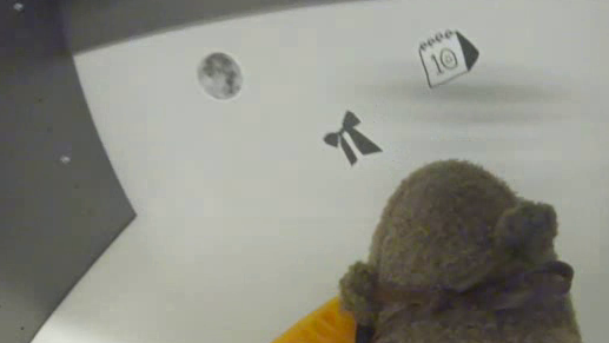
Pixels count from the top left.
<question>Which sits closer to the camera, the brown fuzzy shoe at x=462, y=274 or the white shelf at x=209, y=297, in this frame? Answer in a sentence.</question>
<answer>Measured from the camera, the closer of the brown fuzzy shoe at x=462, y=274 and the white shelf at x=209, y=297 is the brown fuzzy shoe.</answer>
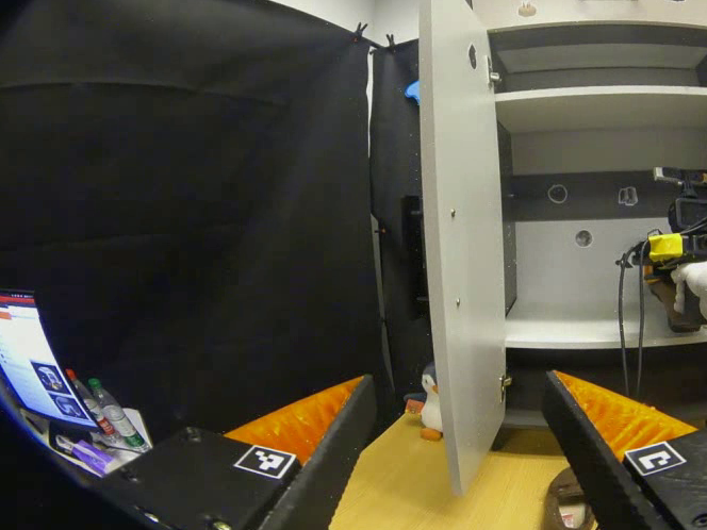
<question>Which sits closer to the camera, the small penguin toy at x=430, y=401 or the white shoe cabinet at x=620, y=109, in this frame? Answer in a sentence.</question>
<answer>Measured from the camera, the closer of the small penguin toy at x=430, y=401 and the white shoe cabinet at x=620, y=109 is the white shoe cabinet.</answer>
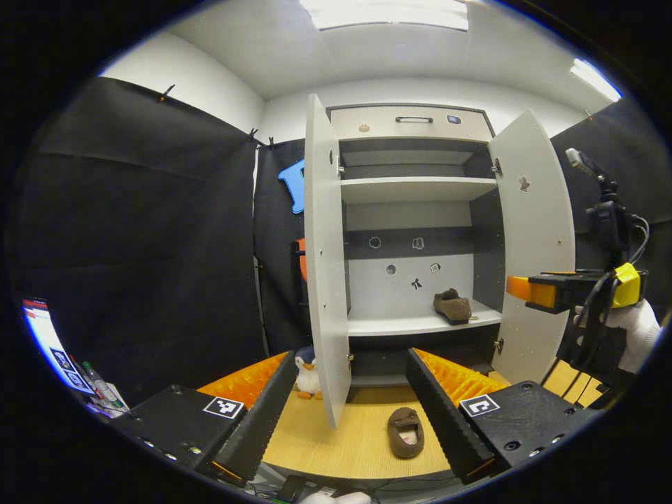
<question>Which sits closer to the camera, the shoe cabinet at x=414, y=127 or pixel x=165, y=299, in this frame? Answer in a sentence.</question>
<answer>Measured from the camera, the closer of the shoe cabinet at x=414, y=127 and pixel x=165, y=299 is the shoe cabinet at x=414, y=127.</answer>
